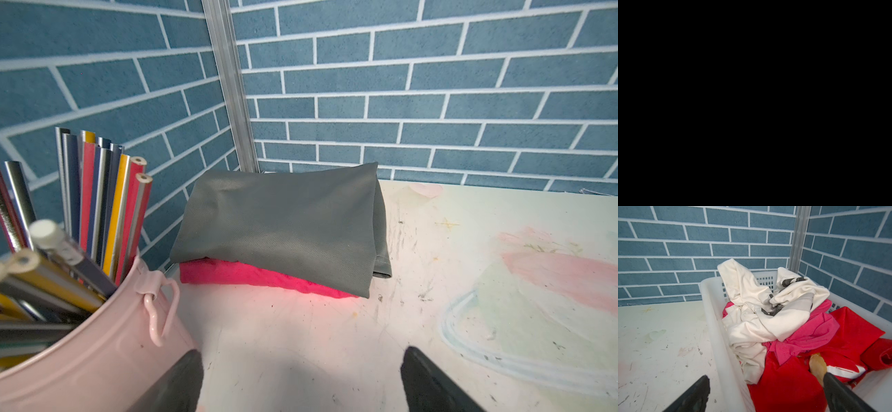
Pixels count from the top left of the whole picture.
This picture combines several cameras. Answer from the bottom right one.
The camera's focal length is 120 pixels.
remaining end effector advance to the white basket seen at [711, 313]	10.4 centimeters
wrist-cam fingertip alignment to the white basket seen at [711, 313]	left by 8.2 centimeters, then up by 0.5 centimeters
